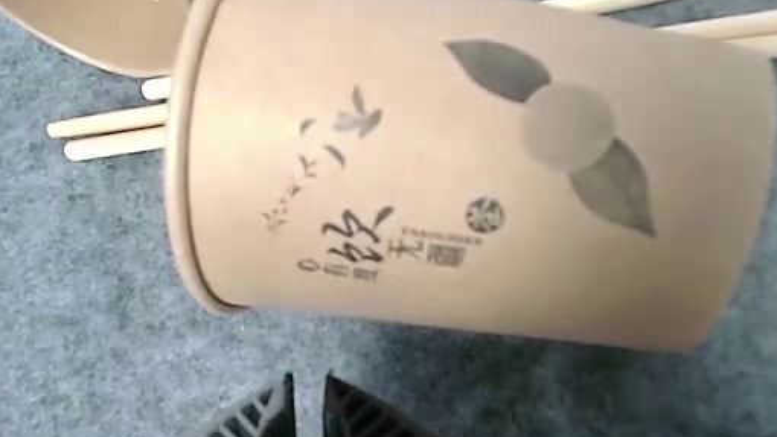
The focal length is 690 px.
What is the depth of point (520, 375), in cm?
14.2
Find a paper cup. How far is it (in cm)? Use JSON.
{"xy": [476, 180], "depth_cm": 9.1}
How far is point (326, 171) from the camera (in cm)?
9.3
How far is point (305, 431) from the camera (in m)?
0.150
